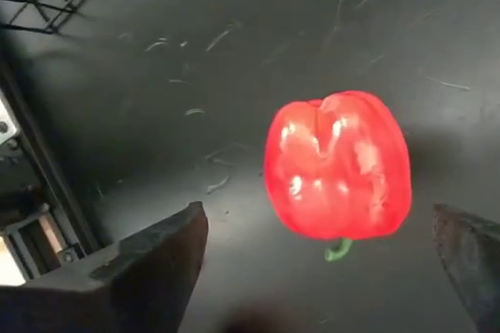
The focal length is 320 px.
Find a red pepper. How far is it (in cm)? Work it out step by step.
Position in the image: (338, 166)
Edges: (264, 165), (409, 165)
Size in pixels = 409 − 264 = 145 px
True size ≈ 7.3 cm
Distance from the camera = focal length × true size / size in pixels = 320 × 7.3 / 145 = 16.1 cm
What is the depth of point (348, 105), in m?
0.156
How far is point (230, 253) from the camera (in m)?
0.246
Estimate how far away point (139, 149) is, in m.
0.251
